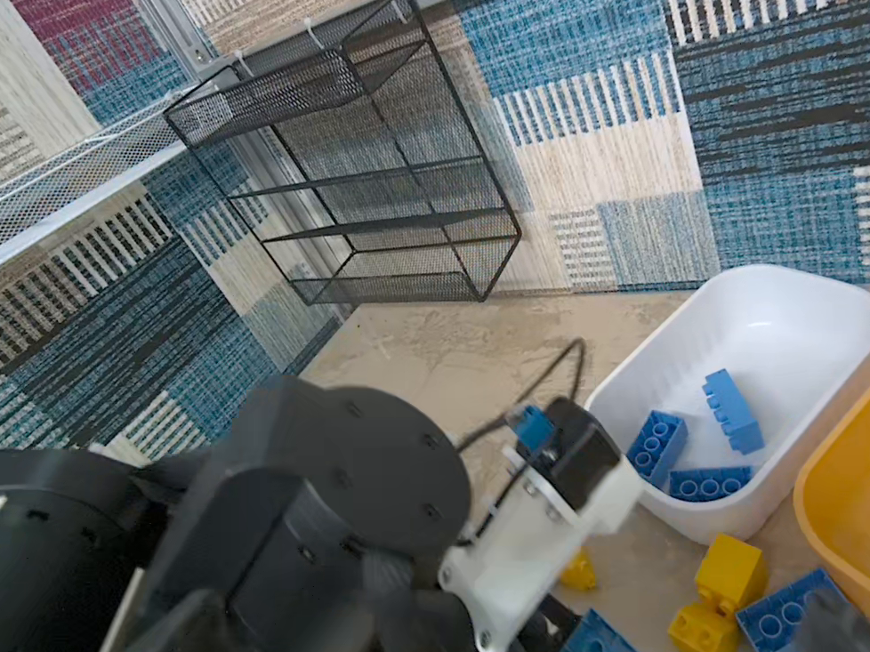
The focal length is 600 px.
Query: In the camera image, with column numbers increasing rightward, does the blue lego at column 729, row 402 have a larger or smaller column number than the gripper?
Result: larger
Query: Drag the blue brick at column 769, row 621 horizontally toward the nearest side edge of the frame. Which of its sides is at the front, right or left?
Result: right
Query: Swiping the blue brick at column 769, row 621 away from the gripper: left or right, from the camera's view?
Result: right
